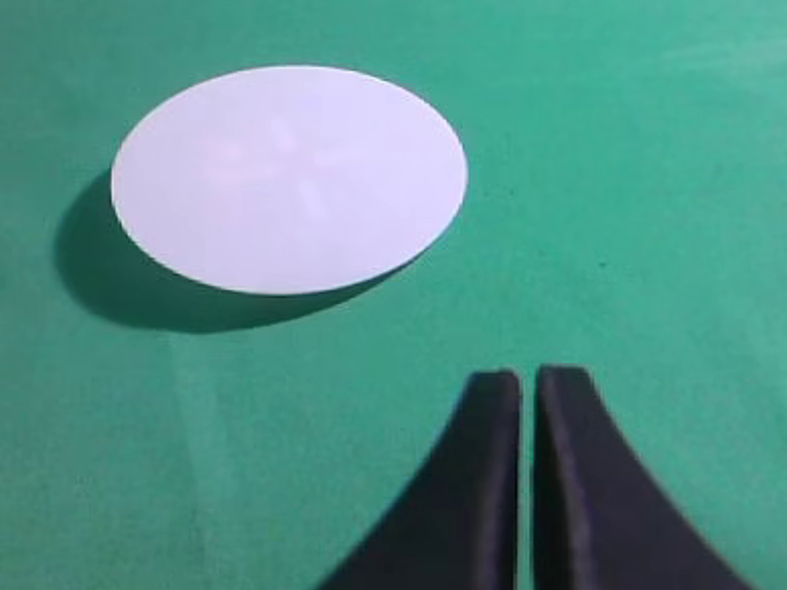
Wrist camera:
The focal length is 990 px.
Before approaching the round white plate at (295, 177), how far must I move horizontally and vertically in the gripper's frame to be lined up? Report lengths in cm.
left by 7.9 and down by 4.8

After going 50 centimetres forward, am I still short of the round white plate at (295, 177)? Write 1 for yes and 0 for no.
0

